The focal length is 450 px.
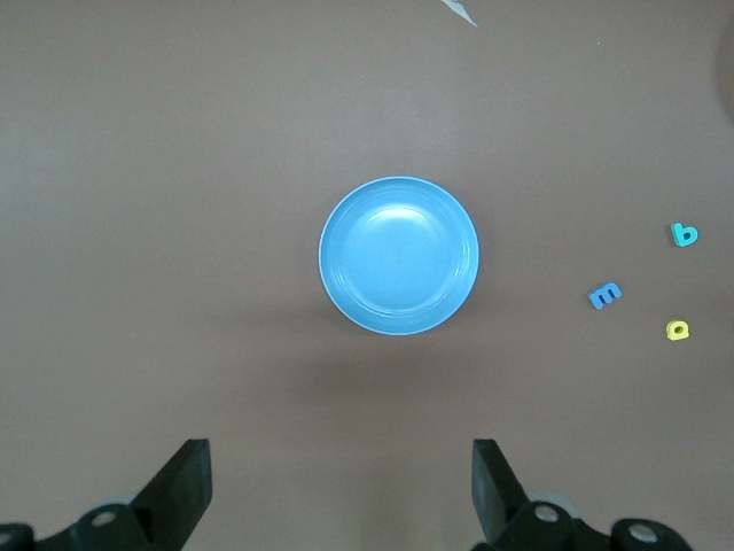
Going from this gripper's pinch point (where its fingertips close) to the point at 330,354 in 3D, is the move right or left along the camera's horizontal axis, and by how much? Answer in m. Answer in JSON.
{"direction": "left", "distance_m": 0.043}

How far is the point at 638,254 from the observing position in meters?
0.566

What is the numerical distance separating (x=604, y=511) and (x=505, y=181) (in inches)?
19.01

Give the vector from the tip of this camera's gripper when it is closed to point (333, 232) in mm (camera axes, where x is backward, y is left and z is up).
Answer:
(-387, 36, 122)

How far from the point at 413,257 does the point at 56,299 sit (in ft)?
1.565

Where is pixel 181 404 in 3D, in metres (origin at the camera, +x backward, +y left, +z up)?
(-0.608, 0.260, -0.171)

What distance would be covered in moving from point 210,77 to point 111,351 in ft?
1.255

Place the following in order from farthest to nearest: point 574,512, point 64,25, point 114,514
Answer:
point 574,512
point 64,25
point 114,514

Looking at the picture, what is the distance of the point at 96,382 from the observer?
0.606 metres

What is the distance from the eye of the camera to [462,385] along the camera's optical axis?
597 mm

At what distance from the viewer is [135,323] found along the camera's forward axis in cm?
59.1

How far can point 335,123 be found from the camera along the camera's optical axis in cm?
54.7

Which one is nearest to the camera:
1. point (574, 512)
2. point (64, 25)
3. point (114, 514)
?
point (114, 514)

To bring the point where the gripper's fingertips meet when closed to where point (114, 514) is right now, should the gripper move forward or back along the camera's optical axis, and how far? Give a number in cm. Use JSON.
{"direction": "back", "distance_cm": 6.0}

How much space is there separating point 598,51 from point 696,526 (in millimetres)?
656

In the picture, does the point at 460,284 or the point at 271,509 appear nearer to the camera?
the point at 460,284

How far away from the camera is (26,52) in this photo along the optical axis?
54.0 centimetres

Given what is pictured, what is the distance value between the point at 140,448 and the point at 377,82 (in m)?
0.586

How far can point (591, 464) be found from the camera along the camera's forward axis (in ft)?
2.008

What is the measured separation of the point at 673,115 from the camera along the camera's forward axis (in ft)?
1.765

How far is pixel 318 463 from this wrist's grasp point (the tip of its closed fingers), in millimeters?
498

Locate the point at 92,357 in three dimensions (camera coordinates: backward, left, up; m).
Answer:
(-0.600, 0.379, -0.105)

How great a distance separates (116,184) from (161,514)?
55.3 cm

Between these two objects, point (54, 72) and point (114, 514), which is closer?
point (114, 514)

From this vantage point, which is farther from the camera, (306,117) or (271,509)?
(271,509)

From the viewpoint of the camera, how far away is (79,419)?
2.015 ft

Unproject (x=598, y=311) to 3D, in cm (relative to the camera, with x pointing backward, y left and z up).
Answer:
(-57.9, -29.8, -4.1)
